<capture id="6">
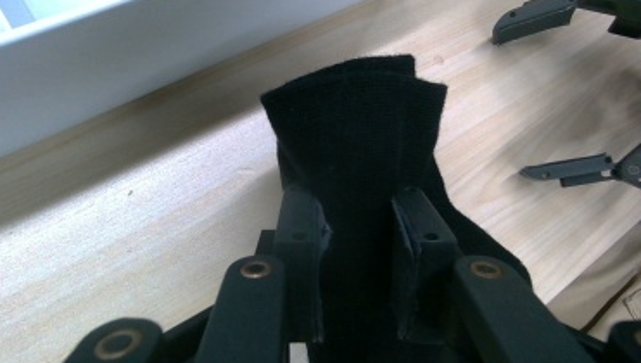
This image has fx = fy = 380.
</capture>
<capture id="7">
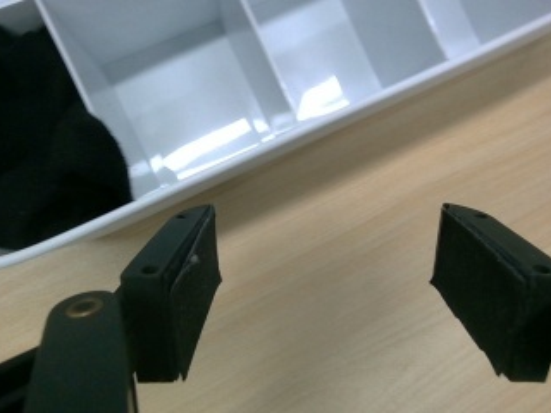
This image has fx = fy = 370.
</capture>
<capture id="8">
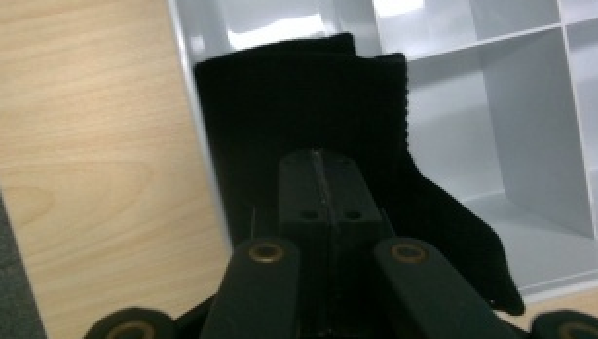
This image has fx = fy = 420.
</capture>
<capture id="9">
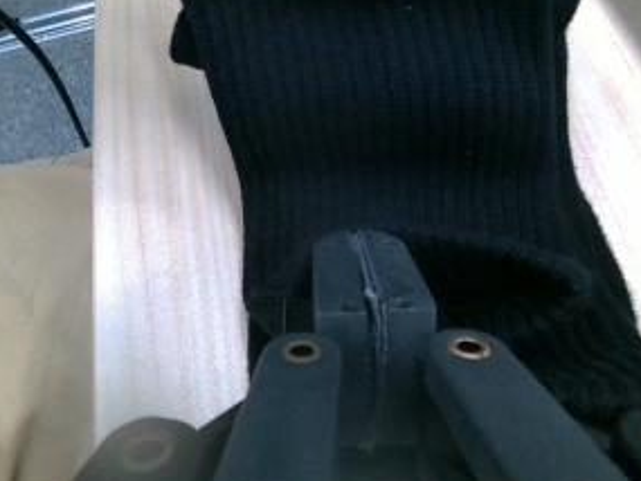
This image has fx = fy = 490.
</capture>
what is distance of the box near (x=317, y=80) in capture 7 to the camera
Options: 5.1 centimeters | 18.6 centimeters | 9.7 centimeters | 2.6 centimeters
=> 18.6 centimeters
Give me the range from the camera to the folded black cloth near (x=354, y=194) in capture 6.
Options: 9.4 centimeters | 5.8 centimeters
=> 9.4 centimeters
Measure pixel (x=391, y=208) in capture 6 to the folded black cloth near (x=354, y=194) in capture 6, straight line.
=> 1.0 centimeters
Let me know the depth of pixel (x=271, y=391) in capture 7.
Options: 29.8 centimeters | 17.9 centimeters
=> 17.9 centimeters
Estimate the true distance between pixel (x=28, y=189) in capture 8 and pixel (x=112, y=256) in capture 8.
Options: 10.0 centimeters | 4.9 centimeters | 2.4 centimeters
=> 4.9 centimeters
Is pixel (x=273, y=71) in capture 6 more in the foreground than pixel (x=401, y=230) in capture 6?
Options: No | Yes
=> No
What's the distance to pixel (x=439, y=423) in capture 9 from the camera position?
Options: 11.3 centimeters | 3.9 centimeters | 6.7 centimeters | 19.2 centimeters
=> 6.7 centimeters
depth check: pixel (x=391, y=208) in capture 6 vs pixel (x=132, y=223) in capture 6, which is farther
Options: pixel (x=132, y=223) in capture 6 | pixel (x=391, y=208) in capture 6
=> pixel (x=132, y=223) in capture 6
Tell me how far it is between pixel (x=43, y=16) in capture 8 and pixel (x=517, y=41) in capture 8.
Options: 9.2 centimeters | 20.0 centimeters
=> 20.0 centimeters
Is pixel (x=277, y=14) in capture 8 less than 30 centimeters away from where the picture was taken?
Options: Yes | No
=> Yes
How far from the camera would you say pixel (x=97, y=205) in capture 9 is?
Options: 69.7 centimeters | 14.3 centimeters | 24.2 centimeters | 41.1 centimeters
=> 14.3 centimeters
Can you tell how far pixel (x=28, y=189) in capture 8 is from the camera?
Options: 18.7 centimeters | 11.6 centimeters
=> 18.7 centimeters
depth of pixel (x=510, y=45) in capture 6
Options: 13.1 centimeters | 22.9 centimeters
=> 22.9 centimeters
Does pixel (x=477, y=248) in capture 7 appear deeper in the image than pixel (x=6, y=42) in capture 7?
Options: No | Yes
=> No
